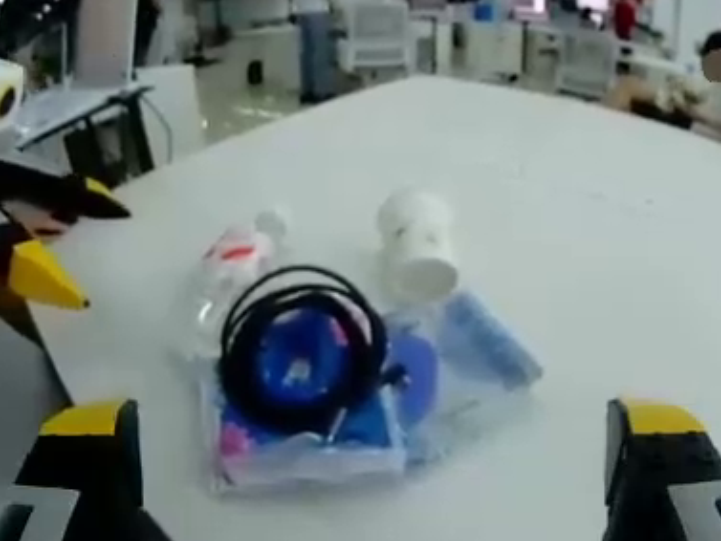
What depth would a depth sensor at the camera report for the point at [190, 33]? Answer in a sentence. The camera sees the point at [190, 33] at a depth of 4581 mm.
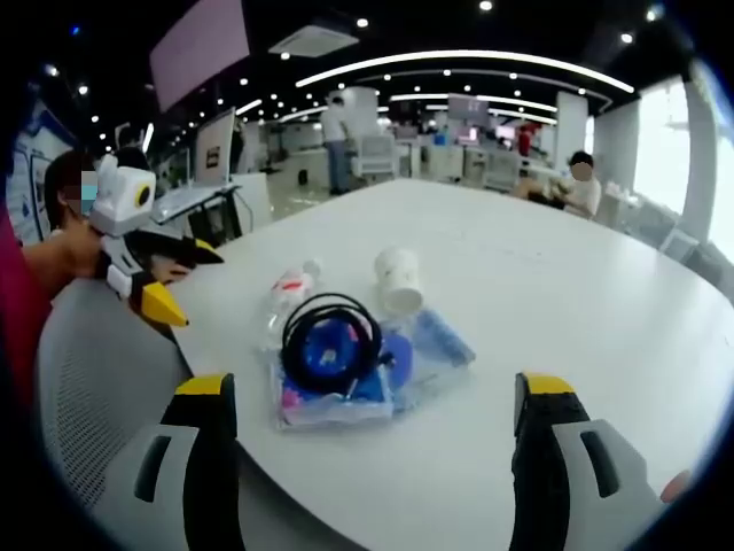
What depth would a depth sensor at the camera report for the point at [336, 165]? Answer in a sentence. The camera sees the point at [336, 165] at a depth of 3575 mm.
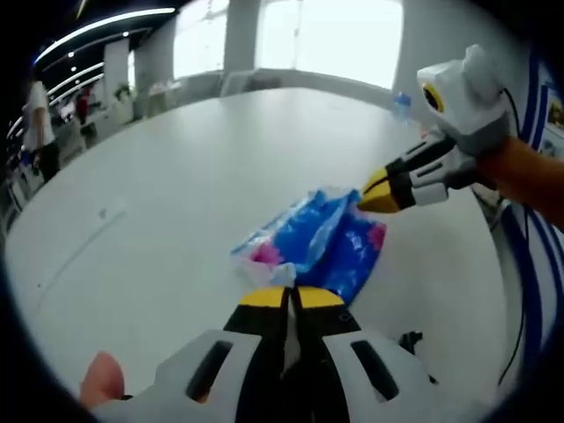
What depth would a depth sensor at the camera report for the point at [312, 67]? Answer in a sentence. The camera sees the point at [312, 67] at a depth of 1700 mm.
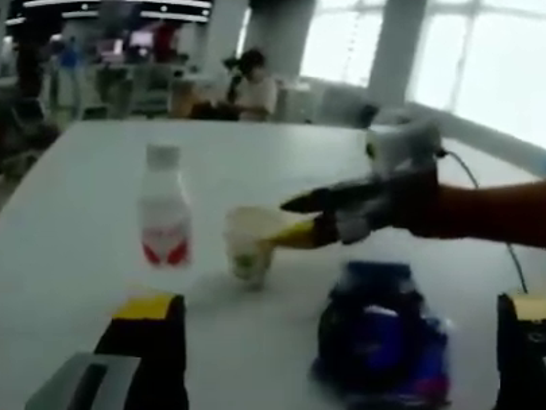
What depth would a depth sensor at the camera report for the point at [339, 30]? Answer in a sentence. The camera sees the point at [339, 30] at a depth of 3515 mm.
